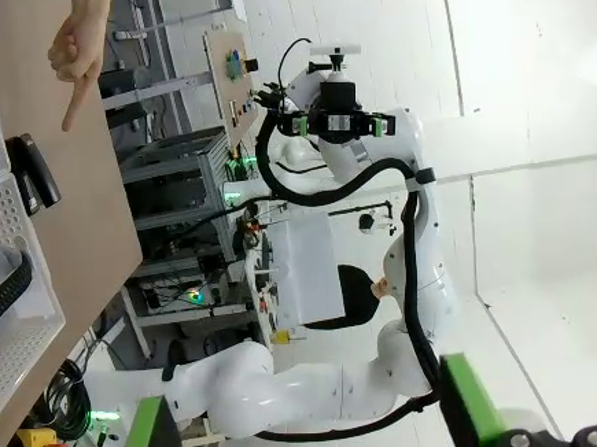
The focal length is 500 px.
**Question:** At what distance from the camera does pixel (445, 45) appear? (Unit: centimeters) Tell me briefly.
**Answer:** Pixel (445, 45) has a depth from the camera of 362.3 centimeters.

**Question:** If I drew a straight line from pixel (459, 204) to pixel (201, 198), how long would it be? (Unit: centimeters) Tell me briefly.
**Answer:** In the real scene, pixel (459, 204) and pixel (201, 198) are separated by 230.7 centimeters, point to point.

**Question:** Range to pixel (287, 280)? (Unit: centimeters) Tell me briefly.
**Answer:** In this image, the depth of pixel (287, 280) is roughly 229.8 centimeters.

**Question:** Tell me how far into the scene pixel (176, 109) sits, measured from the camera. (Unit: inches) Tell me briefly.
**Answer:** In this image, the depth of pixel (176, 109) is roughly 155.4 inches.

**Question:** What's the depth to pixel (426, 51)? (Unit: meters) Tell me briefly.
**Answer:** Pixel (426, 51) lies at roughly 3.653 meters from the camera.

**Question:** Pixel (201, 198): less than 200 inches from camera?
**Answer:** yes

